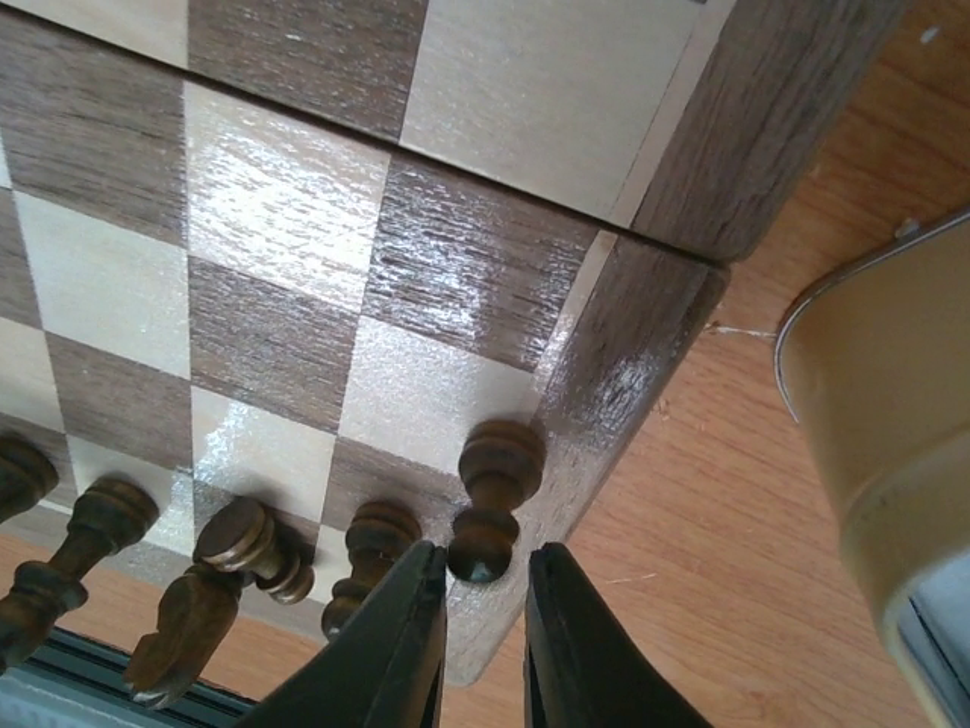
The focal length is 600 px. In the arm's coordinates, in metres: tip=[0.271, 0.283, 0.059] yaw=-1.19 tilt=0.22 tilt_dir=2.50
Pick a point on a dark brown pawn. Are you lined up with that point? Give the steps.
Dark brown pawn: at (503, 455)
Going straight down, the gripper lands at: (493, 563)
Gap right in the picture ≈ -0.001 m
Gap up in the picture ≈ 0.007 m
Picture right, in the arm's axes = (cos(yaw), sin(yaw)) = (cos(-1.19), sin(-1.19)) = (0.372, -0.928)
Picture up, in the arm's axes = (-sin(yaw), cos(yaw)) = (0.928, 0.372)
Move = gap right * picture right + gap up * picture up = -0.001 * (0.372, -0.928) + 0.007 * (0.928, 0.372) = (0.006, 0.004) m
Target = tip + move = (0.271, 0.283) + (0.006, 0.004) = (0.277, 0.287) m
Distance to move = sqrt(0.006^2 + 0.004^2) = 0.007 m
Lined up (within 0.02 m)? 0.007 < 0.02, so yes
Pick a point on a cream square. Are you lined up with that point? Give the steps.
Cream square: at (112, 284)
Going straight down, the gripper lands at: (493, 563)
Gap right in the picture ≈ -0.073 m
Gap up in the picture ≈ 0.033 m
Picture right, in the arm's axes = (cos(yaw), sin(yaw)) = (cos(-1.19), sin(-1.19)) = (0.372, -0.928)
Picture up, in the arm's axes = (-sin(yaw), cos(yaw)) = (0.928, 0.372)
Move = gap right * picture right + gap up * picture up = -0.073 * (0.372, -0.928) + 0.033 * (0.928, 0.372) = (0.003, 0.080) m
Target = tip + move = (0.271, 0.283) + (0.003, 0.080) = (0.274, 0.363) m
Distance to move = sqrt(0.003^2 + 0.080^2) = 0.080 m
Lined up (within 0.02 m)? 0.080 >= 0.02, so no
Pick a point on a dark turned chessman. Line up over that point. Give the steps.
Dark turned chessman: at (112, 516)
Going straight down, the gripper lands at: (493, 563)
Gap right in the picture ≈ -0.091 m
Gap up in the picture ≈ -0.023 m, after correcting for the viewing angle (in raw pixels, the point is above the landing spot)
Picture right, in the arm's axes = (cos(yaw), sin(yaw)) = (cos(-1.19), sin(-1.19)) = (0.372, -0.928)
Picture up, in the arm's axes = (-sin(yaw), cos(yaw)) = (0.928, 0.372)
Move = gap right * picture right + gap up * picture up = -0.091 * (0.372, -0.928) + (-0.023) * (0.928, 0.372) = (-0.055, 0.076) m
Target = tip + move = (0.271, 0.283) + (-0.055, 0.076) = (0.216, 0.359) m
Distance to move = sqrt((-0.055)^2 + 0.076^2) = 0.094 m
Lined up already (within 0.02 m)? 0.094 >= 0.02, so no
